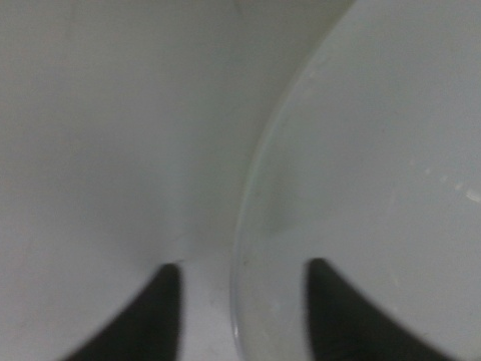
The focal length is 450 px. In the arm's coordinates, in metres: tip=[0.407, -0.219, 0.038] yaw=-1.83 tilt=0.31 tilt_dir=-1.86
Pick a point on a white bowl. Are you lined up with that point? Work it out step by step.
White bowl: pixel (411, 181)
Going straight down, the gripper lands at: (230, 261)
Gap right in the picture ≈ 0.057 m
Gap up in the picture ≈ 0.017 m
Picture right, in the arm's axes = (cos(yaw), sin(yaw)) = (cos(-1.83), sin(-1.83)) = (-0.256, -0.967)
Picture up, in the arm's axes = (-sin(yaw), cos(yaw)) = (0.967, -0.256)
Move = gap right × picture right + gap up × picture up = 0.057 × (-0.256, -0.967) + 0.017 × (0.967, -0.256) = (0.002, -0.059) m
Goal = tip + move = (0.407, -0.219) + (0.002, -0.059) = (0.409, -0.278) m
Distance to move = √(0.002² + (-0.059)²) = 0.059 m
Lined up (within 0.02 m)? 0.059 ≥ 0.02, so no
